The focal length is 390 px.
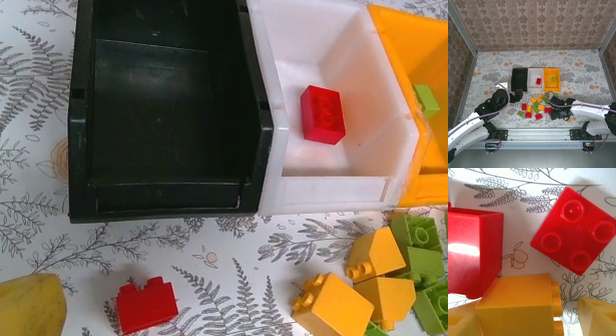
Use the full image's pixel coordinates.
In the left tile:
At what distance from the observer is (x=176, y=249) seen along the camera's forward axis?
276mm

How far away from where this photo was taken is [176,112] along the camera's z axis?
0.32 m

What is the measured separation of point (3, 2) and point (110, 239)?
22.2cm

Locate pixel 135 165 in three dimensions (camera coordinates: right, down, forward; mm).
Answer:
(-64, -2, 292)

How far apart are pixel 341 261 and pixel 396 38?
228 millimetres

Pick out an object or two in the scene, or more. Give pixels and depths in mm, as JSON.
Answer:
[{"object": "black bin", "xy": [168, 105], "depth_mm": 323}, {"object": "loose red brick", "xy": [147, 305], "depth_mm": 226}, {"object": "white bin", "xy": [347, 55], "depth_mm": 355}]

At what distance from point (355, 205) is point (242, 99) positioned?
11.9cm

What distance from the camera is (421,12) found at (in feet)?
1.69

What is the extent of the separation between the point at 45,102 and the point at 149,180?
0.12 meters

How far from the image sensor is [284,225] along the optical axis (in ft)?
1.01

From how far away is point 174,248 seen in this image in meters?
0.28

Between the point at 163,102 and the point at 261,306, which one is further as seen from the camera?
the point at 163,102

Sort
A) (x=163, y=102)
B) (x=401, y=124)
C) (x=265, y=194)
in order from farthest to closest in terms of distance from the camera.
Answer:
(x=163, y=102)
(x=401, y=124)
(x=265, y=194)

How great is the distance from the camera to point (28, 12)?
329 mm

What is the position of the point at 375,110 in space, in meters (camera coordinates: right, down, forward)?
(0.128, -0.048, 0.319)

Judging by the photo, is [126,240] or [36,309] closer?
[36,309]

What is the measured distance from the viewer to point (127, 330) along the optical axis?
218 millimetres

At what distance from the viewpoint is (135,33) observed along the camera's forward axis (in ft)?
1.09
